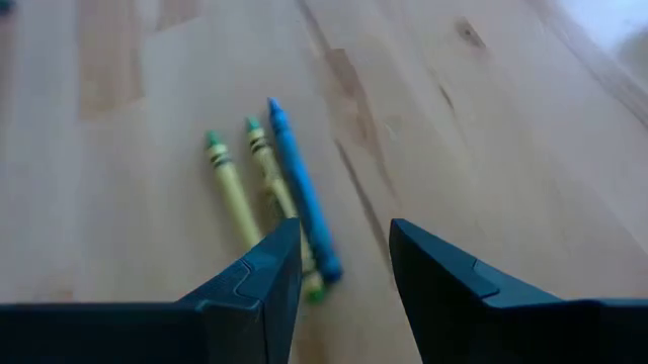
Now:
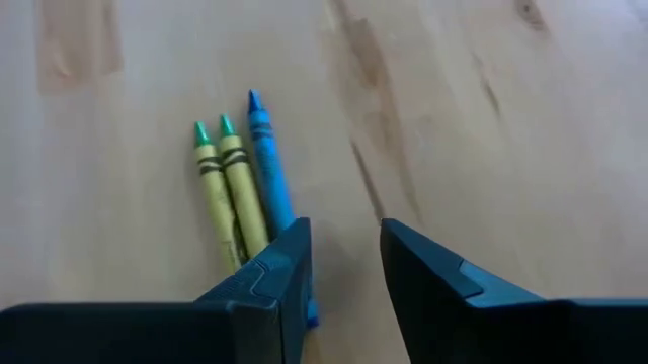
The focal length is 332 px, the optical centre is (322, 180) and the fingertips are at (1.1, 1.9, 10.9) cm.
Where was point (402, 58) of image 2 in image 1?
[372, 73]
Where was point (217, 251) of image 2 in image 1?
[232, 234]
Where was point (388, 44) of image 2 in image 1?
[360, 65]
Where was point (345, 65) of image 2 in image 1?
[328, 82]
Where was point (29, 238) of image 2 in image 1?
[56, 238]
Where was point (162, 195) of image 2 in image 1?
[181, 189]
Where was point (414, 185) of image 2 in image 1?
[389, 171]
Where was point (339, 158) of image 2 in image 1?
[326, 153]
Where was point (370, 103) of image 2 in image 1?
[348, 109]
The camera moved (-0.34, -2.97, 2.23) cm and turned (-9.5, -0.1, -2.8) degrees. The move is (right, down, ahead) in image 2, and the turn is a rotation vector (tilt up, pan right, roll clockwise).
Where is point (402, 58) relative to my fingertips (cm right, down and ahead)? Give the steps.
Same point in image 1: (372, 73)
Lens distortion: small
With the camera's turn undone = (372, 73) rotated by (9.5, 0.1, 2.8) degrees = (383, 11)
Disparity in y = 11 - 58 = -47 px
Pixels from centre = 11 - 180 = -169 px
Depth = (focal length · move down - pixels from centre · move ahead) / disparity = (332 · (-2.97) - (-169) · 2.23) / (-47) = (-986.04 - (-376.87)) / (-47) = -609.17 / (-47) = 13.0 cm
Right of the camera = (x - centre x) · depth / focal length = (402 - 322) · 13.0 / 332 = 3.1 cm
Down from the camera = (y - centre y) · depth / focal length = (58 - 180) · 13.0 / 332 = -4.8 cm
From the fingertips = (right, down, depth) - fingertips = (3.1, -4.8, 13.0) - (1.1, 1.9, 10.9) = (2.0, -6.7, 2.1) cm
Between the fingers? no
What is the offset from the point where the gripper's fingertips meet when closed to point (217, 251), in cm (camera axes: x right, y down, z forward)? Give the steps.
Same point in image 1: (232, 234)
Lens distortion: small
With the camera's turn undone = (232, 234) rotated by (9.5, 0.1, 2.8) degrees = (233, 174)
Disparity in y = 174 - 251 = -77 px
Pixels from centre = 174 - 180 = -6 px
Depth = (focal length · move down - pixels from centre · move ahead) / disparity = (332 · (-2.97) - (-6) · 2.23) / (-77) = (-986.04 - (-13.38)) / (-77) = -972.66 / (-77) = 12.6 cm
Right of the camera = (x - centre x) · depth / focal length = (217 - 322) · 12.6 / 332 = -4.0 cm
Down from the camera = (y - centre y) · depth / focal length = (251 - 180) · 12.6 / 332 = 2.7 cm
From the fingertips = (right, down, depth) - fingertips = (-4.0, 2.7, 12.6) - (1.1, 1.9, 10.9) = (-5.1, 0.8, 1.7) cm
Between the fingers? no
